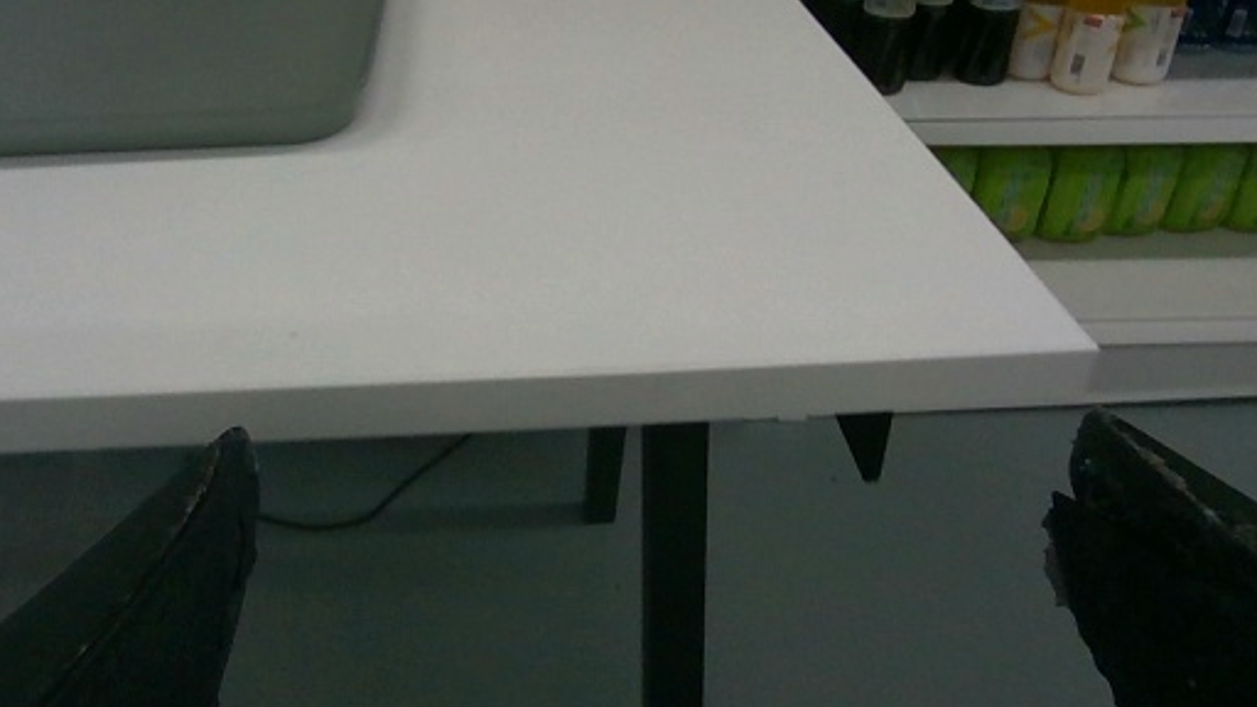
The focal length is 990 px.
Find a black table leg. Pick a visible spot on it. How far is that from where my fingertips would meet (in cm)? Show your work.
Where the fingertips would meet: at (652, 452), depth ≈ 10.1 cm
Black table leg: at (671, 602), depth ≈ 62.1 cm
Forward = object depth - fingertip depth = 62.1 - 10.1 = 52.0 cm
Right of the fingertips ≈ 5.9 cm
Down from the fingertips ≈ 21.4 cm
Straight-line distance = √(forward² + right² + down²) = √(52.0² + 5.9² + 21.4²) = 56.5 cm
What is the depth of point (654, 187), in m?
0.379
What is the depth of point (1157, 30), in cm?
125.5
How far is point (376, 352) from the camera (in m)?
0.291
